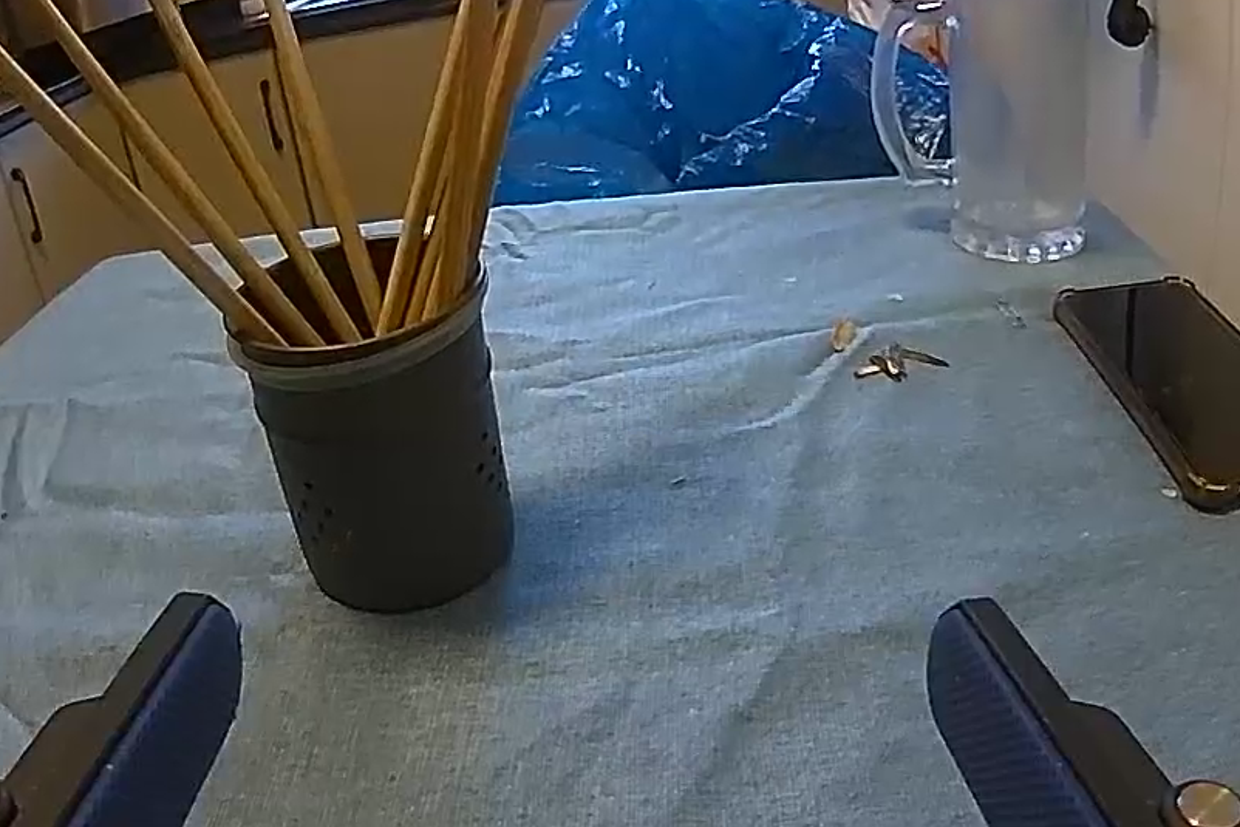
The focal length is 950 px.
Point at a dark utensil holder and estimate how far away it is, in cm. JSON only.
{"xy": [381, 433], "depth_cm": 26.5}
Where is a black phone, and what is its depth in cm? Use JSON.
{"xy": [1222, 419], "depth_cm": 30.7}
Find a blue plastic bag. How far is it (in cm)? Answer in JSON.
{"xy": [681, 84], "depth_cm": 86.2}
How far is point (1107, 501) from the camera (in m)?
0.293
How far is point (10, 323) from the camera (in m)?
1.291
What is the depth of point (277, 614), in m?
0.300
